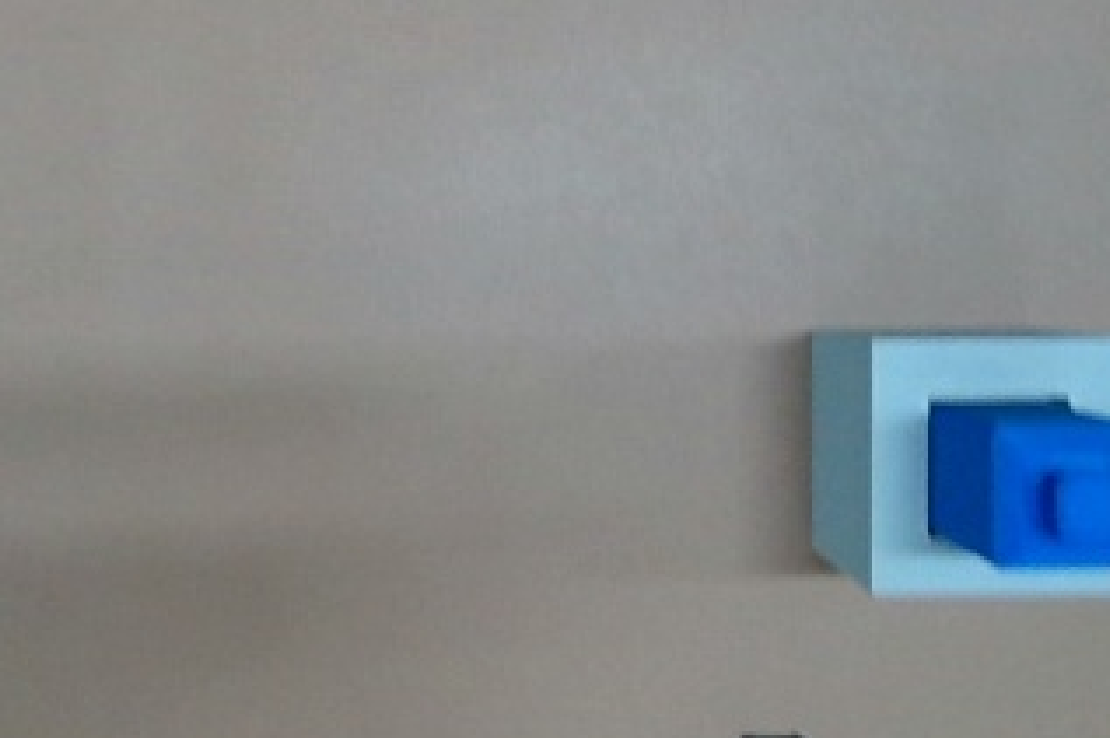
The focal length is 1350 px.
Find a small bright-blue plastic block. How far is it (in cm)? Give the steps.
Position in the image: (1031, 477)
Edges: (1034, 400), (1034, 568)
Size in pixels = 568 − 400 = 168 px
Real size ≈ 5.5 cm
Distance = focal length × real size ÷ size in pixels = 1350 × 5.5 ÷ 168 = 44.2 cm
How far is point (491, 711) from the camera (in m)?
0.550
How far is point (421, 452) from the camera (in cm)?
55.2
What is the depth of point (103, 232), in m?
0.554
